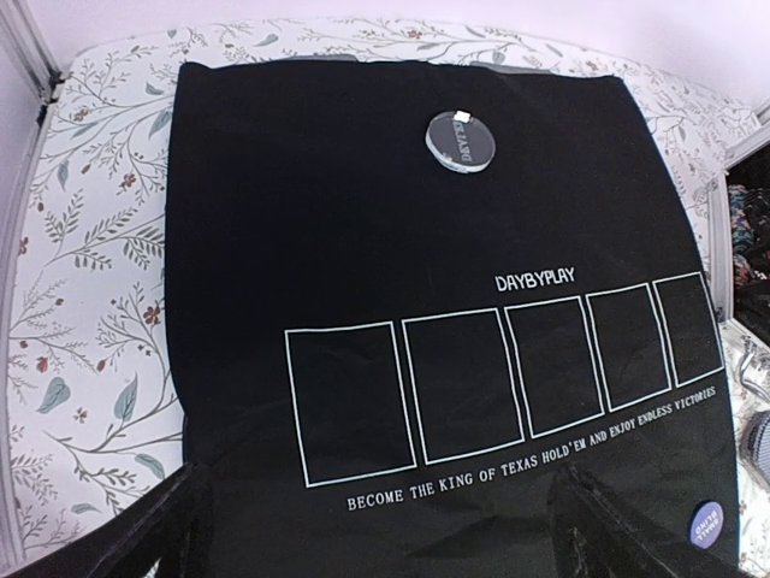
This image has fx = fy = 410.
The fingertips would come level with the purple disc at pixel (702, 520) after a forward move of 7cm.
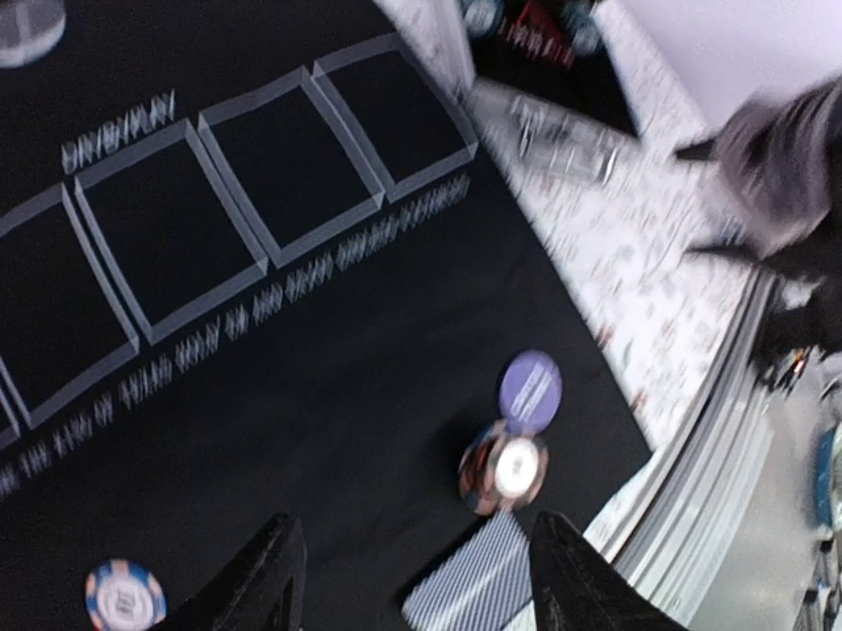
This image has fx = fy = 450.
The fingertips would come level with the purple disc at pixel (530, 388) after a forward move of 16cm.
